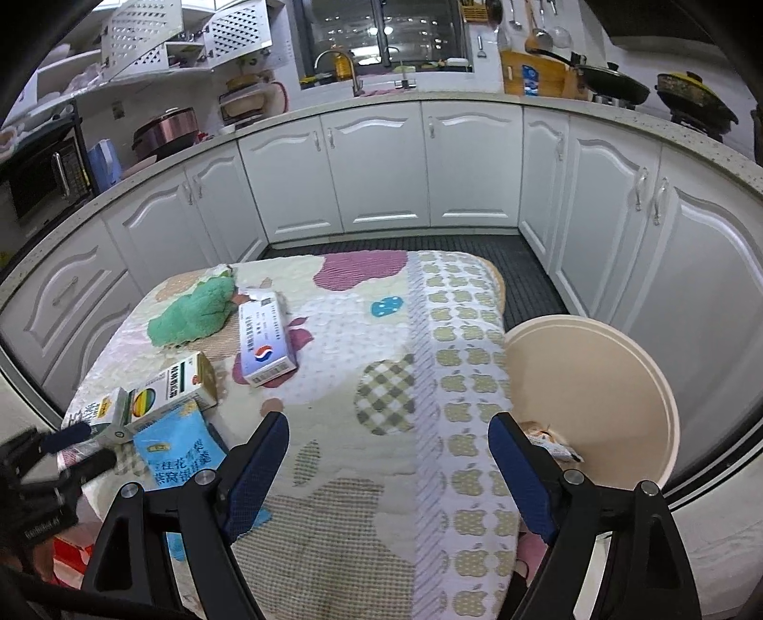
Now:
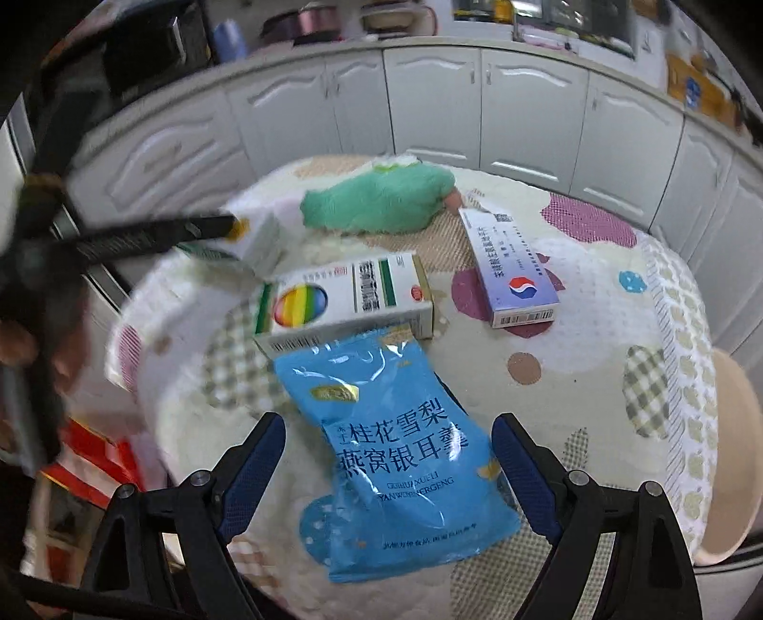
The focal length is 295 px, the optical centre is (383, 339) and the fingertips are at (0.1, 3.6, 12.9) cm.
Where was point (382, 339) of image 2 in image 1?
[181, 412]
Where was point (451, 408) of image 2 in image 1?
[208, 444]
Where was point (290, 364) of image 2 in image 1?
[139, 437]
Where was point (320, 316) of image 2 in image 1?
[151, 406]
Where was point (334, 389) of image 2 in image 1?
[157, 446]
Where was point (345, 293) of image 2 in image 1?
[163, 389]
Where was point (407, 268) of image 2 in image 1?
[193, 364]
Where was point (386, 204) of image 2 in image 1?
[189, 319]
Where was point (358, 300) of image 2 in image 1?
[168, 392]
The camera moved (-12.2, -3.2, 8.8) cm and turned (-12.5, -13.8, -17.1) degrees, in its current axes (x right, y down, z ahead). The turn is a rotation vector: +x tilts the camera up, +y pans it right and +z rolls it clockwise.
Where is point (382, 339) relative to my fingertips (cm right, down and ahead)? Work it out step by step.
Match in image 1: (181, 412)
Lens distortion: too large to triangulate
Depth by eye: about 15.2 cm
Right of the camera = (x - centre x) * depth / focal length = (382 - 383) * 15.2 / 295 = -0.1 cm
Down from the camera = (y - centre y) * depth / focal length = (339 - 339) * 15.2 / 295 = 0.0 cm
From the fingertips = (right, down, depth) - fingertips = (-0.1, 0.0, 15.2) - (0.1, 3.6, 12.9) = (-0.2, -3.6, 2.3) cm
Between the fingers? no
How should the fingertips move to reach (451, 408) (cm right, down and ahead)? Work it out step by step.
Match in image 1: (208, 444)
Lens distortion: too large to triangulate
Depth by eye: about 12.4 cm
Right of the camera: about 3.0 cm
Down from the camera: about 3.0 cm
From the fingertips = (right, down, depth) - fingertips = (3.0, 3.0, 12.4) - (0.1, 3.6, 12.9) = (2.9, -0.6, -0.5) cm
Between the fingers? maybe
